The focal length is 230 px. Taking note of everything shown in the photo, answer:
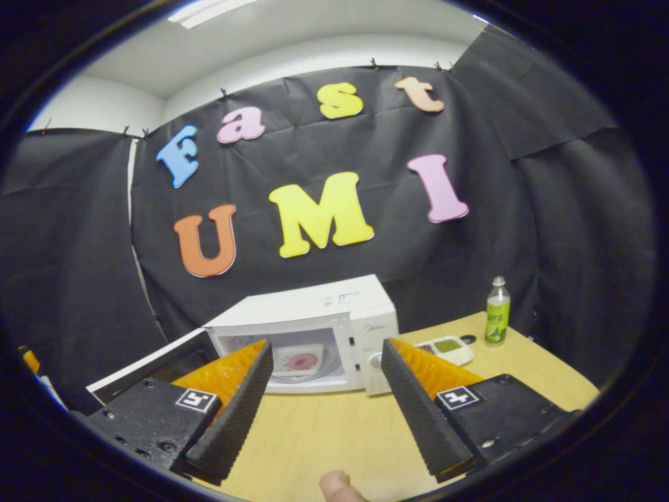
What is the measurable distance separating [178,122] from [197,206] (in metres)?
0.60

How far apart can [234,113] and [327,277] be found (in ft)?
3.05

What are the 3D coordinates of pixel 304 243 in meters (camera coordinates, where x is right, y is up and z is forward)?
(-0.106, 0.030, 0.780)

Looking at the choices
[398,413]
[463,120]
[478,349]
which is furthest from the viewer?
[463,120]

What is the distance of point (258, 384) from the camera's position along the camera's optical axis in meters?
0.10

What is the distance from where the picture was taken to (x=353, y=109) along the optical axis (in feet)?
2.51

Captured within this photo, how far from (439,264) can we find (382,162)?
475 mm

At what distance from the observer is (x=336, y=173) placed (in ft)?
2.53

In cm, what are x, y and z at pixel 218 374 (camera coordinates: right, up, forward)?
(-5.9, -7.2, 8.7)

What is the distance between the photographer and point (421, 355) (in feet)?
0.37

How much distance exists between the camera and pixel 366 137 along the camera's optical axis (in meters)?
0.77

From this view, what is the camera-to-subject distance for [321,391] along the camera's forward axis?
0.42 m

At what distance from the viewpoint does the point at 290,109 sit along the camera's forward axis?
75.9 centimetres

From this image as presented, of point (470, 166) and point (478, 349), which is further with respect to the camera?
point (470, 166)

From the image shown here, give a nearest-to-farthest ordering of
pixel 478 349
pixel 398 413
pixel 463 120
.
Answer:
pixel 398 413 < pixel 478 349 < pixel 463 120

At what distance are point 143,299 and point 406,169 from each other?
131.6 centimetres

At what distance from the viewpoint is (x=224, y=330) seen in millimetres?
420

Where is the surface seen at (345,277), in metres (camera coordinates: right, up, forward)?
(0.042, -0.107, 0.782)

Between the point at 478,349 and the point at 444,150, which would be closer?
the point at 478,349

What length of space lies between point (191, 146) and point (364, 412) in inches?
49.48

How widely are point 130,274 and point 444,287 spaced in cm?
136.3

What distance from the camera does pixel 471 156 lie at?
722 mm

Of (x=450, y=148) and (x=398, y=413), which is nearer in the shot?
(x=398, y=413)
